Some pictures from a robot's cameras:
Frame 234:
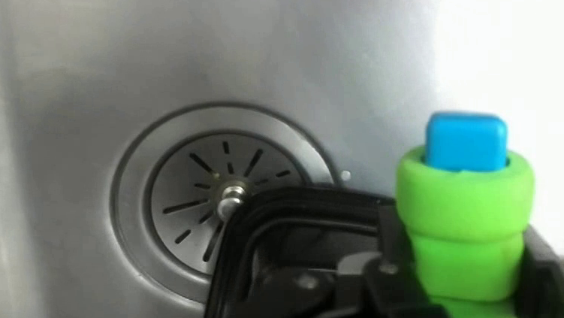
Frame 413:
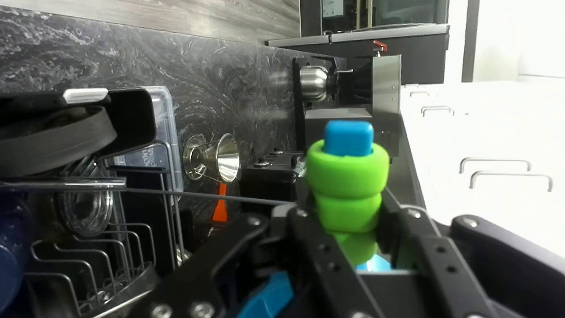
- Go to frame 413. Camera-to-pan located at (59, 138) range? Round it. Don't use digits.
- Twenty centimetres.
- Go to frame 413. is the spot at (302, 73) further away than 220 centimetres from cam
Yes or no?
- No.
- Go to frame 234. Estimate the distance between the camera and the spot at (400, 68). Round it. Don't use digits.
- Twenty-five centimetres.
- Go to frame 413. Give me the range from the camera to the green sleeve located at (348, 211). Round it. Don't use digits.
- Fourteen centimetres.
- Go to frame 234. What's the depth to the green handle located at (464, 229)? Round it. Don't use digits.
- Thirteen centimetres.
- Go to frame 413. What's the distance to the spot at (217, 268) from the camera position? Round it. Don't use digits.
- Nine centimetres.
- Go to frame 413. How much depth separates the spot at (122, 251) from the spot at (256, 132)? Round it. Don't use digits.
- Sixty-five centimetres.
